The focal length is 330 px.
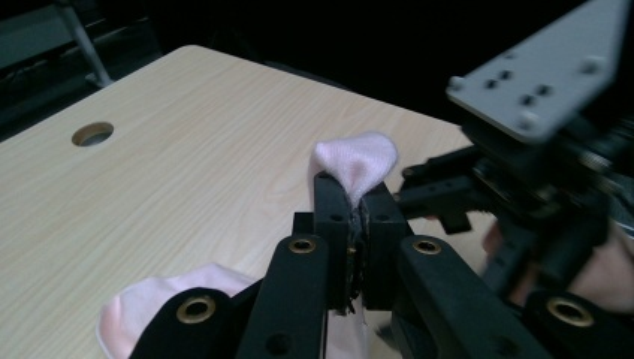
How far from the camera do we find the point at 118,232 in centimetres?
31.0

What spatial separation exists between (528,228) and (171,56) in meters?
0.585

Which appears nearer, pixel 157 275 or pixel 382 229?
pixel 382 229

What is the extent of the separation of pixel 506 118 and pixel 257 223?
23.8 centimetres

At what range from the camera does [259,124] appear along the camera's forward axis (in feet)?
1.387

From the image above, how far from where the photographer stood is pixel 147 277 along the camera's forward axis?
10.96 inches

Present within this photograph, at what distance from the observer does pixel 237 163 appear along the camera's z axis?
374 millimetres

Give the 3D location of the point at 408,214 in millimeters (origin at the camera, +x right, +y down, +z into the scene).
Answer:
(56, 21, 200)

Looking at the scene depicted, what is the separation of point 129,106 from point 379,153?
1.481 feet

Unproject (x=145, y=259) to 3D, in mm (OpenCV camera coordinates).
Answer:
(-154, 72, 290)

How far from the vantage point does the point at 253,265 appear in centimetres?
28.6

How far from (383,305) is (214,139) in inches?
14.27

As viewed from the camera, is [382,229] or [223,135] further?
[223,135]

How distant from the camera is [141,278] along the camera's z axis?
27.8 cm

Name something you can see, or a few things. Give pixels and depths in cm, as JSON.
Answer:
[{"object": "cloth", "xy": [359, 159], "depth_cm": 10.6}]

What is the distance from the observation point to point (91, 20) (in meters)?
1.689

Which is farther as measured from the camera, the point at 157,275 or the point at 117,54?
the point at 117,54

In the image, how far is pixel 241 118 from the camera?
43.1cm
